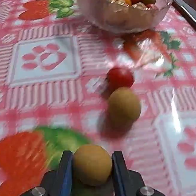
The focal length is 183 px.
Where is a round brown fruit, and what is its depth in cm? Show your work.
Location: (92, 168)
Opposite edges: (72, 165), (112, 165)
Apparent span = 112 - 72 = 40 px
Actual span ≈ 2.3 cm
Depth = focal length × actual span / apparent span = 183 × 2.3 / 40 = 10.5 cm
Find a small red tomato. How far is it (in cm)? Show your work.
Location: (120, 77)
Opposite edges: (106, 79), (132, 75)
Apparent span = √((132 - 106)² + (79 - 75)²) = 26 px
Actual span ≈ 2.2 cm
Depth = focal length × actual span / apparent span = 183 × 2.2 / 26 = 15.5 cm
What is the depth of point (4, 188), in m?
0.112
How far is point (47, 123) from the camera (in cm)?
14.0
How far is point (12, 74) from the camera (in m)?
0.167
